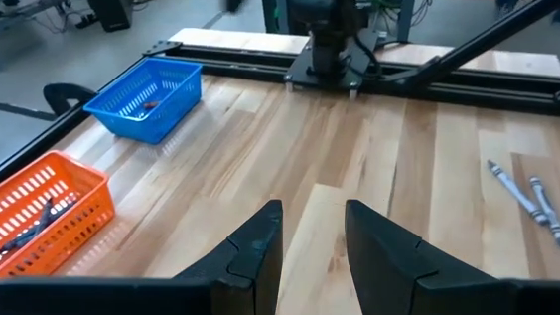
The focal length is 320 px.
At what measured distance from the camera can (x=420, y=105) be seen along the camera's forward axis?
0.476 meters

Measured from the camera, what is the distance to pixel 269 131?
1.549ft

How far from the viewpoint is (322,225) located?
1.139 ft

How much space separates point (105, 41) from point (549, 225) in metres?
3.589

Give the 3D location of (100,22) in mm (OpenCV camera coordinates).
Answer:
(-1799, -1357, 3263)

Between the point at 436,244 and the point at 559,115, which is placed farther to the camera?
the point at 559,115

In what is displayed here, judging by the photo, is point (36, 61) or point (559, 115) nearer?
point (559, 115)

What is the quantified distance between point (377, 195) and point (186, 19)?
343.3 centimetres

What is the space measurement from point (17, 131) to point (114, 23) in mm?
1610

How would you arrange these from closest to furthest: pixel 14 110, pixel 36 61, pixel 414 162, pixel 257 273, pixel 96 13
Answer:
pixel 257 273, pixel 414 162, pixel 14 110, pixel 36 61, pixel 96 13

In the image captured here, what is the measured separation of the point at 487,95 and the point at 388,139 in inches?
6.35

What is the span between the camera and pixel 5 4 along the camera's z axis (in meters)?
3.283

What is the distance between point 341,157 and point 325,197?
6.9 centimetres

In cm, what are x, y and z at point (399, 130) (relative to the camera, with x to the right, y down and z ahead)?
(16.7, -3.7, 44.3)

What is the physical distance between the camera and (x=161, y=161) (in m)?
0.450

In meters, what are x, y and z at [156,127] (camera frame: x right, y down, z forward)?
(-0.175, -0.042, 0.460)

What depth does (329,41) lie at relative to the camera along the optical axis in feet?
1.578

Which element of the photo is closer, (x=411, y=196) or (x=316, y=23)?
(x=411, y=196)

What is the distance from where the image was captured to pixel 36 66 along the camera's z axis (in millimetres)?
2842

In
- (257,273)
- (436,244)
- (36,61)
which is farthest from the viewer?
(36,61)

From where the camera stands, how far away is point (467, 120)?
441 millimetres

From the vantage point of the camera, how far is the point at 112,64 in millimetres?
2739

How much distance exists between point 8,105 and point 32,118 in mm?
353
